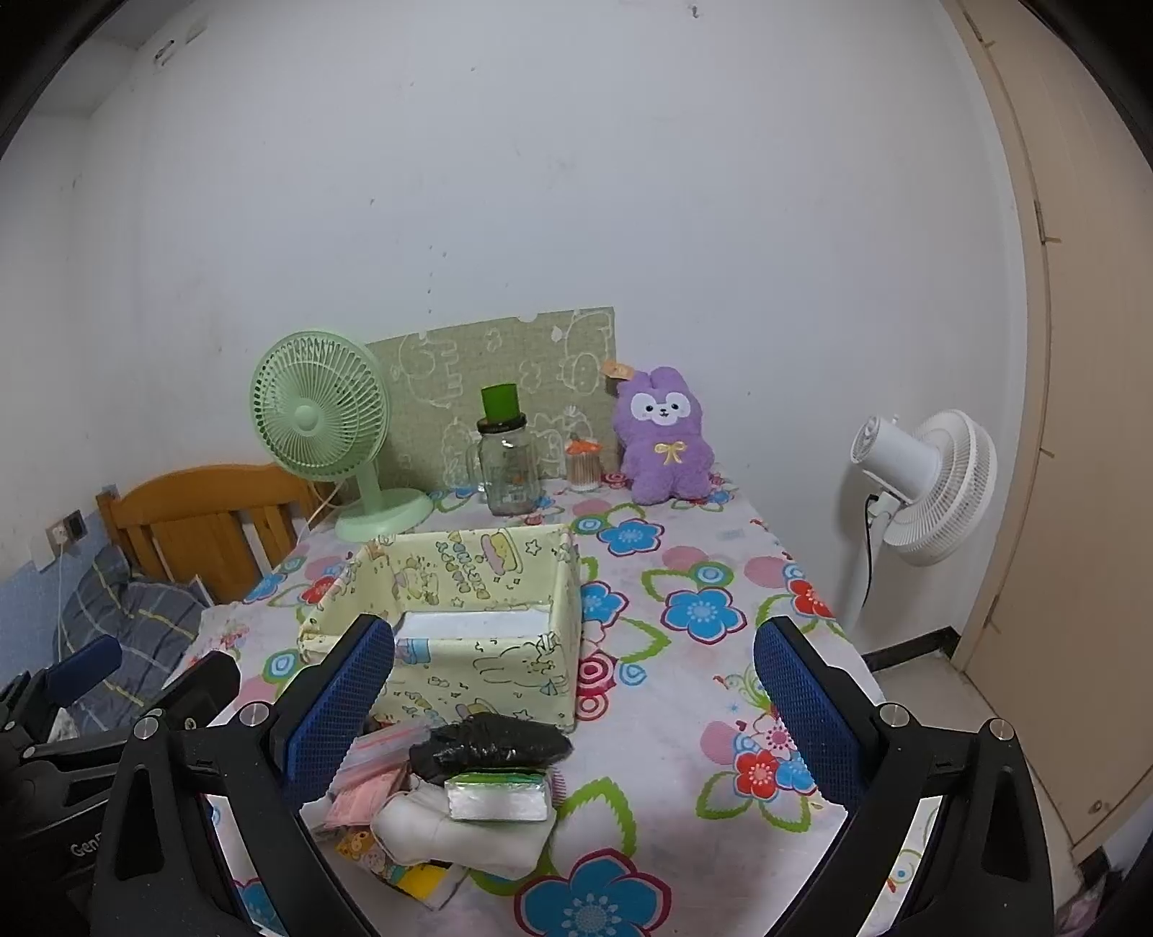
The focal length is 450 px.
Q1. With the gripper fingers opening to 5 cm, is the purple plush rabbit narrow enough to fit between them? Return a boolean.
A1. False

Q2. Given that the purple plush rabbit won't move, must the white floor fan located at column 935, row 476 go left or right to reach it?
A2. Left

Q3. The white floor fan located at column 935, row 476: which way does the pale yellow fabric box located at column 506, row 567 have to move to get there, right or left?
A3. Right

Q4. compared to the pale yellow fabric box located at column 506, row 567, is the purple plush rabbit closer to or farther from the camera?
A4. Farther

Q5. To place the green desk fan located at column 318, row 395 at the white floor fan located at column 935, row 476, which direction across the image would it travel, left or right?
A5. Right

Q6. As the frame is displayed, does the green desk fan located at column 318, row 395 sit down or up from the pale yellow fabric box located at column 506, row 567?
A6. Up

